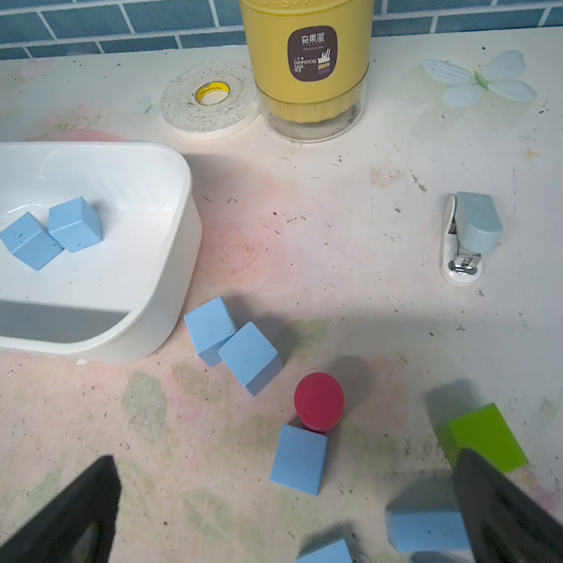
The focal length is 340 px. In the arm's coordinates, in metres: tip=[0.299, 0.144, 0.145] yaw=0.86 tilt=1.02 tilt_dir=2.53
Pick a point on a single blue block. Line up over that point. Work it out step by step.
Single blue block: pixel (299, 460)
Going straight down, the gripper lands at: (311, 483)
Gap right in the image ≈ -0.006 m
Gap up in the image ≈ 0.010 m
Image right, in the arm's axes = (cos(yaw), sin(yaw)) = (cos(0.86), sin(0.86)) = (0.652, 0.758)
Image up, in the arm's axes = (-sin(yaw), cos(yaw)) = (-0.758, 0.652)
Move = gap right × image right + gap up × image up = -0.006 × (0.652, 0.758) + 0.010 × (-0.758, 0.652) = (-0.011, 0.002) m
Target = tip + move = (0.299, 0.144) + (-0.011, 0.002) = (0.288, 0.146) m
Length of the move = √((-0.011)² + 0.002²) = 0.011 m
Lined up before the move (within 0.02 m)? 0.011 < 0.02, so yes
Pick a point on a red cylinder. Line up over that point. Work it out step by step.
Red cylinder: pixel (317, 401)
Going straight down, the gripper lands at: (311, 483)
Gap right in the image ≈ 0.006 m
Gap up in the image ≈ 0.039 m
Image right, in the arm's axes = (cos(yaw), sin(yaw)) = (cos(0.86), sin(0.86)) = (0.652, 0.758)
Image up, in the arm's axes = (-sin(yaw), cos(yaw)) = (-0.758, 0.652)
Move = gap right × image right + gap up × image up = 0.006 × (0.652, 0.758) + 0.039 × (-0.758, 0.652) = (-0.026, 0.030) m
Target = tip + move = (0.299, 0.144) + (-0.026, 0.030) = (0.273, 0.174) m
Length of the move = √((-0.026)² + 0.030²) = 0.040 m
Lined up before the move (within 0.02 m)? 0.040 ≥ 0.02, so no
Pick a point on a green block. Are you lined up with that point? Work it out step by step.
Green block: pixel (486, 437)
Going straight down, the gripper lands at: (311, 483)
Gap right in the image ≈ 0.096 m
Gap up in the image ≈ 0.020 m
Image right, in the arm's axes = (cos(yaw), sin(yaw)) = (cos(0.86), sin(0.86)) = (0.652, 0.758)
Image up, in the arm's axes = (-sin(yaw), cos(yaw)) = (-0.758, 0.652)
Move = gap right × image right + gap up × image up = 0.096 × (0.652, 0.758) + 0.020 × (-0.758, 0.652) = (0.047, 0.086) m
Target = tip + move = (0.299, 0.144) + (0.047, 0.086) = (0.346, 0.230) m
Length of the move = √(0.047² + 0.086²) = 0.098 m
Lined up (within 0.02 m)? 0.098 ≥ 0.02, so no
